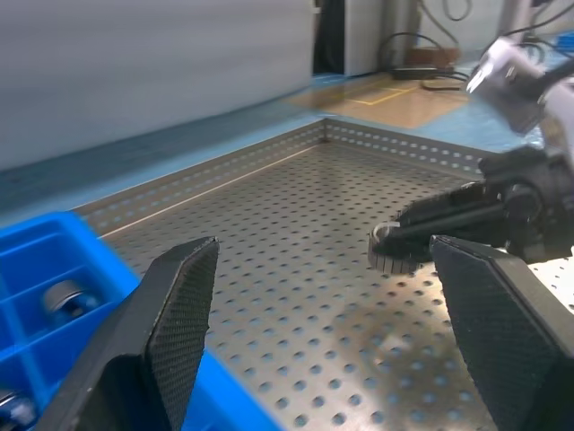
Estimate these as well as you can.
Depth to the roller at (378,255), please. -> ~259 mm
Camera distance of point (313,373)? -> ~217 mm
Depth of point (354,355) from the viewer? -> ~227 mm
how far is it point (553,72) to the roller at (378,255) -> ~152 mm
